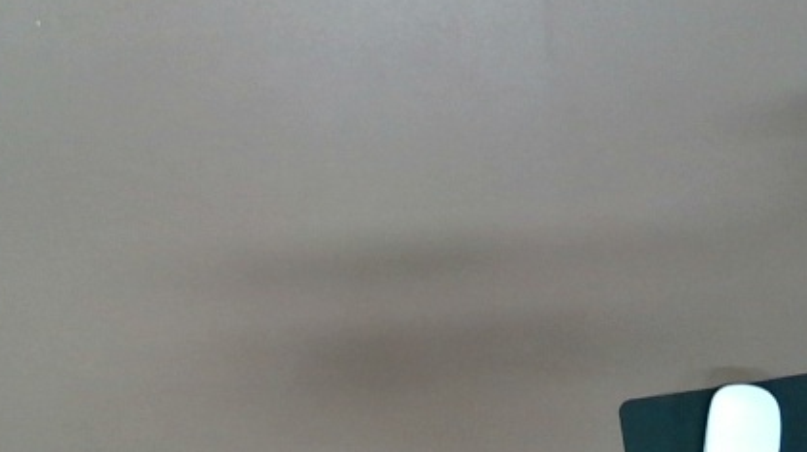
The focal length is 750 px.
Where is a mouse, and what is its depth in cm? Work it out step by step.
Position in the image: (742, 420)
Edge pixels: (703, 444), (778, 451)
Apparent size = √((778 − 703)² + (451 − 444)²) = 75 px
Physical size ≈ 6.1 cm
Distance = focal length × physical size / apparent size = 750 × 6.1 / 75 = 61.0 cm
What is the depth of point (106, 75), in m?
0.623
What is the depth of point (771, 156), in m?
0.587
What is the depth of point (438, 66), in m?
0.598
